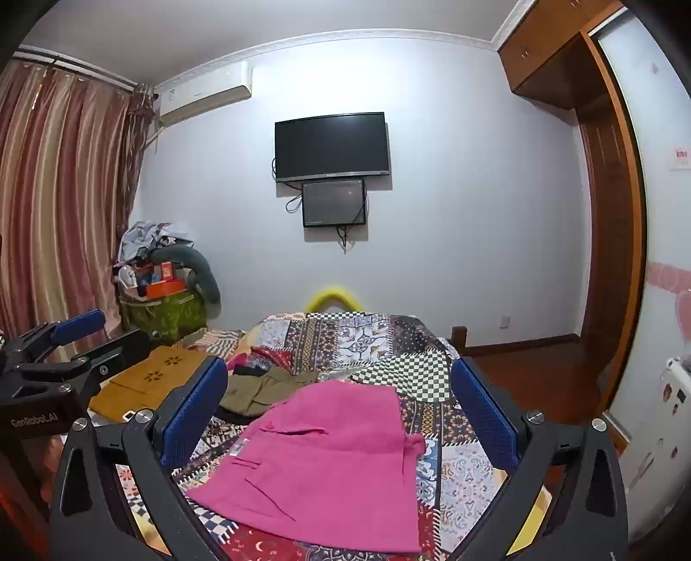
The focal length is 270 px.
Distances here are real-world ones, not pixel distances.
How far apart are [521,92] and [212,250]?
2691 millimetres

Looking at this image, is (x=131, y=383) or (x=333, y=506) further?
(x=131, y=383)

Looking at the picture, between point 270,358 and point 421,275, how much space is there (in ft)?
3.850

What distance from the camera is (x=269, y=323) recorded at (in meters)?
1.052

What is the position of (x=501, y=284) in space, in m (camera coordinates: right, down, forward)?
(1.162, -0.011, 1.650)

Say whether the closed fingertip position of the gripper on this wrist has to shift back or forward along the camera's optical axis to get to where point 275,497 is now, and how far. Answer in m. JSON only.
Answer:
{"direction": "forward", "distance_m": 0.141}

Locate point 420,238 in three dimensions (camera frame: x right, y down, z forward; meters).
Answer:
(0.536, -0.307, 1.651)

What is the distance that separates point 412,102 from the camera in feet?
4.765

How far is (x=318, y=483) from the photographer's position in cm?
31.7

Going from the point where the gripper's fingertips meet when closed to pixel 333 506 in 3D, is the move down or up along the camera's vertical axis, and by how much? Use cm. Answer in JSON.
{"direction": "down", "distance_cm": 26.3}

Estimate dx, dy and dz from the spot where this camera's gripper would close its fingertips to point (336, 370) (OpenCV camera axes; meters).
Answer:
(-0.005, 0.230, 0.684)

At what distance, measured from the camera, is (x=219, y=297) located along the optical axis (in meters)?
1.850

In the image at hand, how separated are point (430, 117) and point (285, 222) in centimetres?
123.6

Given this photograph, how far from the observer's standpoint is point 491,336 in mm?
1742

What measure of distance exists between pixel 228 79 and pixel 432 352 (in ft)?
6.982

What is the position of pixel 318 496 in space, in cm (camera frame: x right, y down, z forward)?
(-2.7, 29.4, 28.9)

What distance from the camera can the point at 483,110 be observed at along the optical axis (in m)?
1.395

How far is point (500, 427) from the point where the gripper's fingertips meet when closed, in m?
0.082

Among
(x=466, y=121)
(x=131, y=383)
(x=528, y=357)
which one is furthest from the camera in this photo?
(x=528, y=357)

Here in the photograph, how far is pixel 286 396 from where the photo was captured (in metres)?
0.651

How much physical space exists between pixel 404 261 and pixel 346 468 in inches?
57.80

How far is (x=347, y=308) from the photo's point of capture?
1780mm

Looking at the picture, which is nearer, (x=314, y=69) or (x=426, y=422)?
(x=426, y=422)

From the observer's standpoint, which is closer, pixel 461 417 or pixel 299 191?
pixel 461 417

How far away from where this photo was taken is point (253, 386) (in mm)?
705

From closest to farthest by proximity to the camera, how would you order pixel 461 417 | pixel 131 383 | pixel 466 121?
pixel 461 417 < pixel 131 383 < pixel 466 121

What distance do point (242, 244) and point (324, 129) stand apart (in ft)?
3.170
